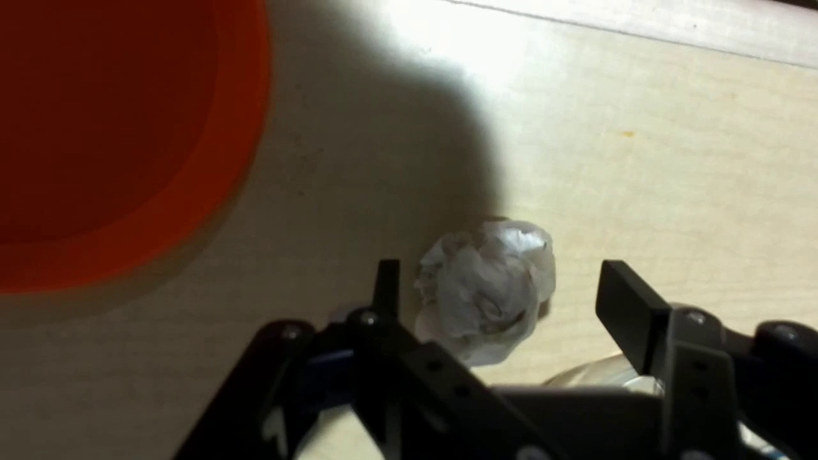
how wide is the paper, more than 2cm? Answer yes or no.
Yes.
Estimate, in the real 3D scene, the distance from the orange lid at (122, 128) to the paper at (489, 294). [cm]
The Euclidean distance from the orange lid to the paper measures 13.3cm.
